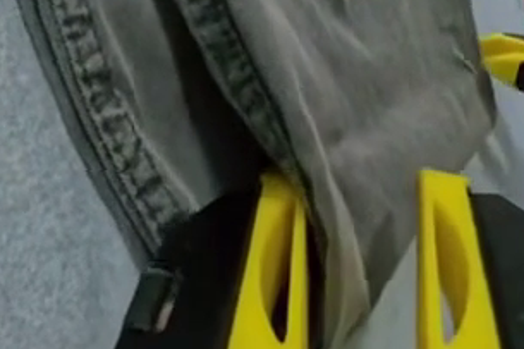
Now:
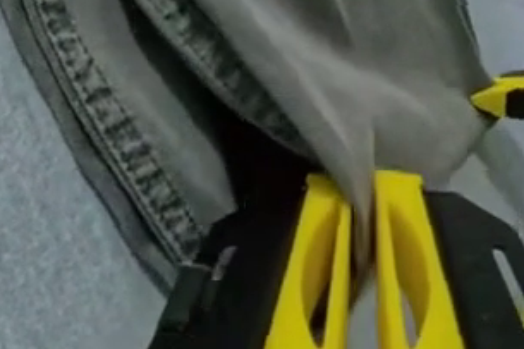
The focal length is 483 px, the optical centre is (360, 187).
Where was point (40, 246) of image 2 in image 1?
out of view
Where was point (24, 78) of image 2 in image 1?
[69, 177]
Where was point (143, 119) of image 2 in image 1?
moved
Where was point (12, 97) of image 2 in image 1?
[55, 201]
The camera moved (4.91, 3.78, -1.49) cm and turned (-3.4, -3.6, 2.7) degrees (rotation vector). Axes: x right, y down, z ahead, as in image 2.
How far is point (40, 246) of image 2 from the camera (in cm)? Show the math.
Same point in image 1: out of view, so can't triangulate
Depth ≈ 17.2 cm
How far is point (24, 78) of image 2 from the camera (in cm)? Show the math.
Same point in image 1: (69, 177)
Lens distortion: too large to triangulate
Depth ≈ 17.3 cm
